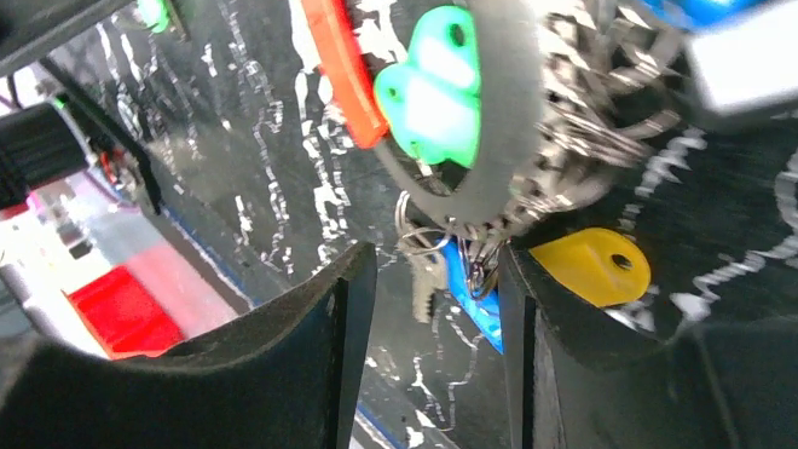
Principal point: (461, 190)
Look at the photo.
Q: Could you estimate how far the yellow-tagged key is from the gripper's fingertips in each direction? Please give signed x, y, z in cm, where the axes are x forward, y left, z up.
A: (-1.8, -4.1, 0.0)
